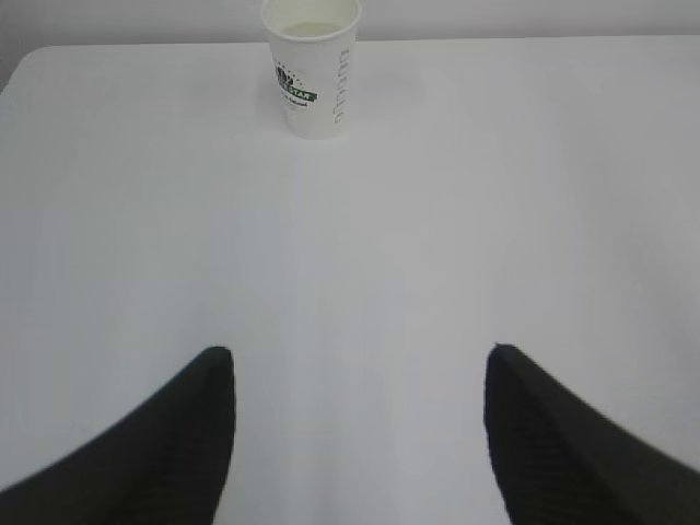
Please tell me the depth of the surface at (257,138) as seen from the camera. Reply in plain English.
It's roughly 529 mm from the lens.
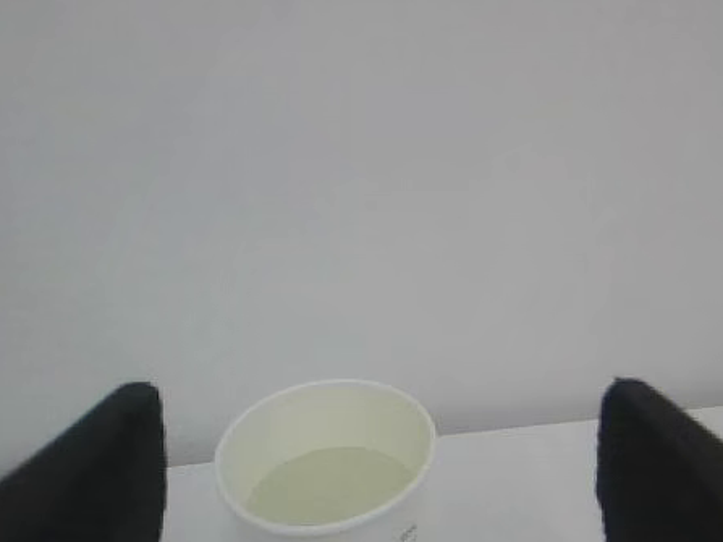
Please tell me the depth of the surface at (663,494) as seen from the camera. Reply in plain English.
It's roughly 93 mm from the lens.
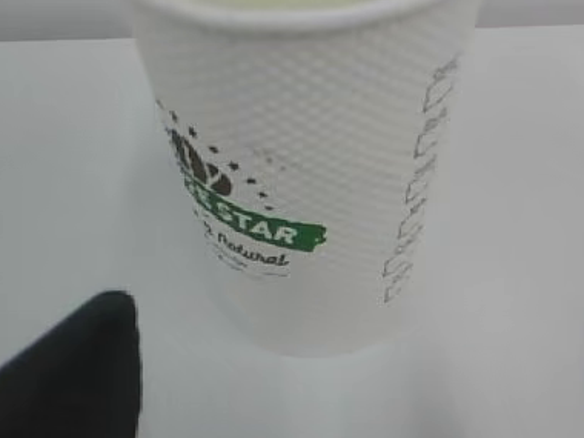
Please tell me the depth of the surface at (162,219) as seen from the camera. Reply in plain English.
It's roughly 256 mm from the lens.
